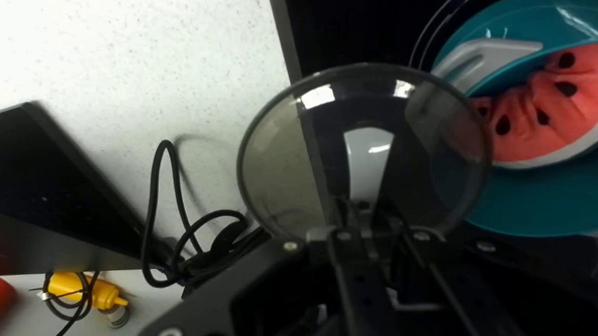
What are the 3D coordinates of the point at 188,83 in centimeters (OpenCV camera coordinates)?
(-8.8, -6.7, 30.2)

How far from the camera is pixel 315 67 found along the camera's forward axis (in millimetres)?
268

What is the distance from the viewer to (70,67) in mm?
311

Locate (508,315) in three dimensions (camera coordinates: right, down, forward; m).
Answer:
(0.045, 0.032, 0.084)

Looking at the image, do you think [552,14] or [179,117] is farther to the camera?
[179,117]

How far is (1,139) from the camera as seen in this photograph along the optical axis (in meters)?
0.37

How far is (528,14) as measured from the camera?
185 millimetres

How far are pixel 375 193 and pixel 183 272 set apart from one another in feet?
0.85

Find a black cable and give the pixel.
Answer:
(151,209)

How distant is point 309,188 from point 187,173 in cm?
23.4

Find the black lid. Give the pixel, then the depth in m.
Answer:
(321, 144), 0.162 m

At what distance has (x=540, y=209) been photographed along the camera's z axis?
0.751ft

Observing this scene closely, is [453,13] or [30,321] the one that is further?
[30,321]

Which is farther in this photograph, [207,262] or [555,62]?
[207,262]

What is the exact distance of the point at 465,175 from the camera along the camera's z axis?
17.0 cm

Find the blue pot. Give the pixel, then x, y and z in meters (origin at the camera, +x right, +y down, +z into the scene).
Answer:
(552, 199), at (0.148, 0.018, 0.227)

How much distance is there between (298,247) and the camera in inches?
4.68

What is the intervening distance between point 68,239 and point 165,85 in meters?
0.19

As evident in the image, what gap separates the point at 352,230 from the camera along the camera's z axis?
5.19 inches

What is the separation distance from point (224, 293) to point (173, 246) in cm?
40.3
